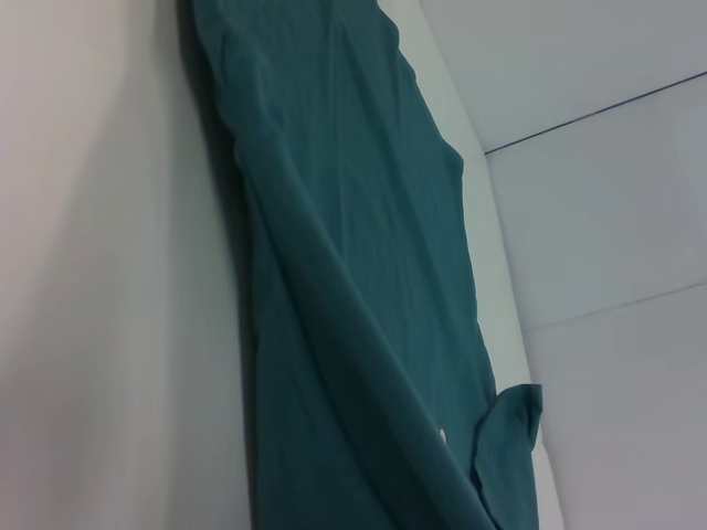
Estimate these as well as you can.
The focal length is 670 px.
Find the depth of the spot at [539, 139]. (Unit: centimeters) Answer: I'd say 120.5 centimeters.
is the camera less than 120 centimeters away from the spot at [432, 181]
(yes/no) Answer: yes
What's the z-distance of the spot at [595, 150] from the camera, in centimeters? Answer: Maybe 114.1 centimeters.
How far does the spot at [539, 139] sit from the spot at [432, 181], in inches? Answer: I get 22.8 inches.
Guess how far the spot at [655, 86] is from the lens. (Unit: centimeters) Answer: 112.3 centimeters from the camera.
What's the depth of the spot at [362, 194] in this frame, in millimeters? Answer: Its depth is about 466 millimeters.
